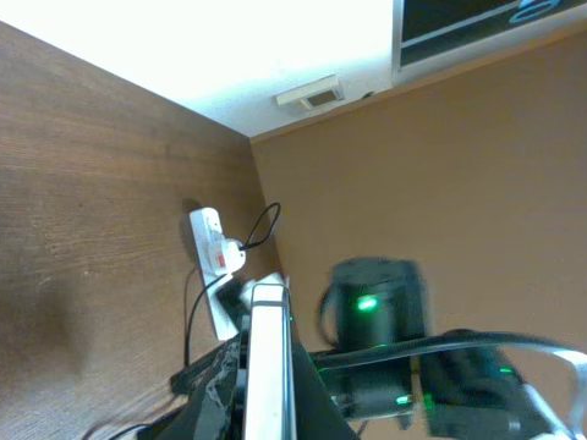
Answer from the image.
Between the point at (28,330) and the point at (465,103), the greater distance from the camera belongs to the point at (465,103).
The camera's distance to the point at (538,176) is greater than its distance to the point at (120,133) by 34.7cm.
How much farther the point at (333,102) is than the point at (124,251) from the camera: 39.5cm.
From the point at (538,176) to the point at (465,103) it is 21.2cm.
In this image, the depth of the point at (67,142) is roughly 39.7cm.
Measured in 3D, the distance from the point at (120,133) to the point at (28,330) is 26.9cm.
